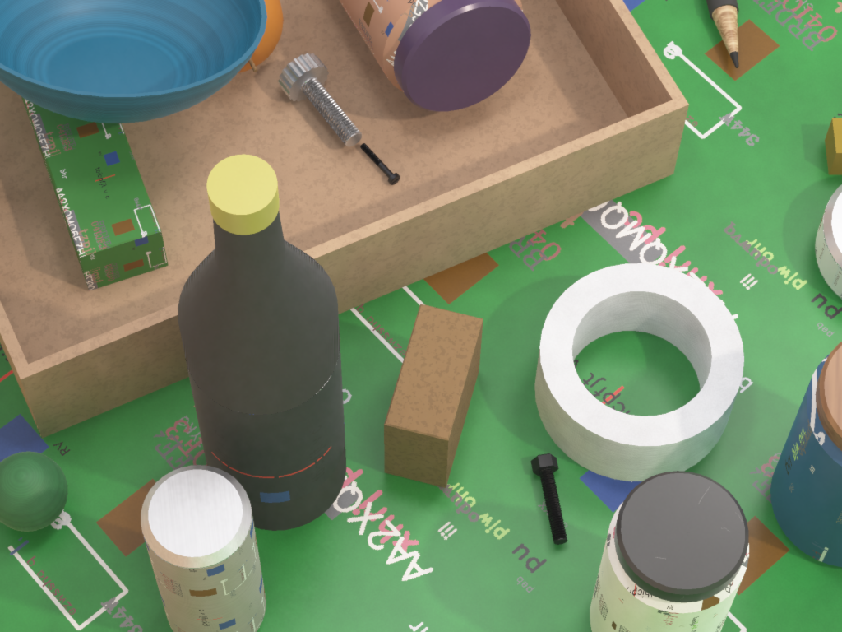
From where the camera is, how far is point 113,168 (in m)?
1.199

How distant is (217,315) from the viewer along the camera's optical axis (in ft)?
3.158

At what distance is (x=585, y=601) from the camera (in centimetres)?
112.9

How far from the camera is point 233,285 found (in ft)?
3.105

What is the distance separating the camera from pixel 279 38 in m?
1.262

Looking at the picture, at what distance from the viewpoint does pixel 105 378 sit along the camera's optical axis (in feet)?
3.755

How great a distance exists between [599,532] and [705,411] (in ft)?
0.290

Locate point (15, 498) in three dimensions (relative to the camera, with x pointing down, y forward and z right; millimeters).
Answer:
(96, 1111, -214)

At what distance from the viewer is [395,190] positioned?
4.076ft

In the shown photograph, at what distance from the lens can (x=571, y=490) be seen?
45.61 inches

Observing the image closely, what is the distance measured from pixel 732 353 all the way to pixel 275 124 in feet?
1.025

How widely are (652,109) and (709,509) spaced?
270mm

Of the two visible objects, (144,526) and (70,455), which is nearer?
(144,526)

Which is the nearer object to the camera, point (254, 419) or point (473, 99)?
point (254, 419)

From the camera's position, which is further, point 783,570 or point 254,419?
point 783,570

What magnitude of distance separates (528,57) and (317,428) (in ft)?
1.109

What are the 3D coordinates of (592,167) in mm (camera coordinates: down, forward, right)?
(-84, 1198, 97)
